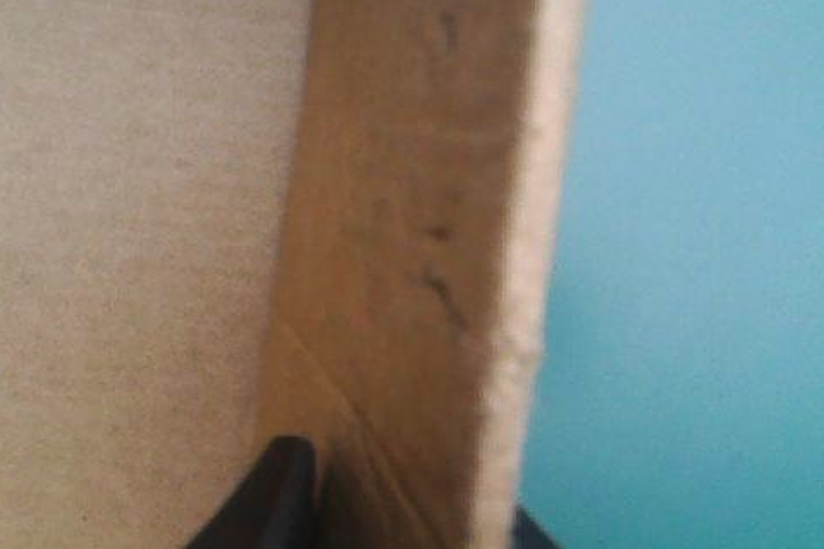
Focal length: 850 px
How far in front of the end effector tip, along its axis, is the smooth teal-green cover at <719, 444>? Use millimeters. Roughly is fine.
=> 61
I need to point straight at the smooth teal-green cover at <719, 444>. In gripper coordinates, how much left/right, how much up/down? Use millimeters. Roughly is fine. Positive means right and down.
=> 78, 29
